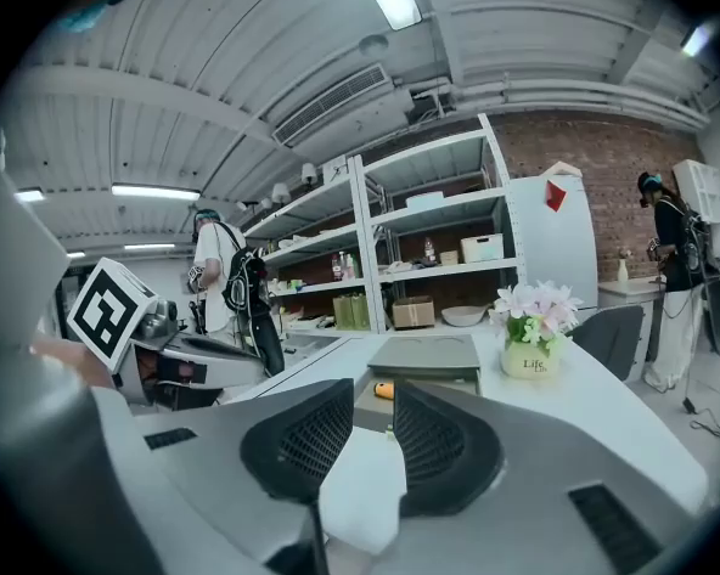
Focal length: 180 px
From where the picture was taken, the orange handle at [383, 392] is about 32.0cm away.
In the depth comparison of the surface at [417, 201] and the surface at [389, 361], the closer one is the surface at [389, 361].
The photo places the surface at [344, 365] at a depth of 51.3cm.
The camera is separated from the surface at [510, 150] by 118.1cm.
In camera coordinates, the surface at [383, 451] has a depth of 20.3cm.
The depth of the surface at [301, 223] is 221.9cm.
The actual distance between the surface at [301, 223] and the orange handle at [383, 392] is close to 229.5cm.
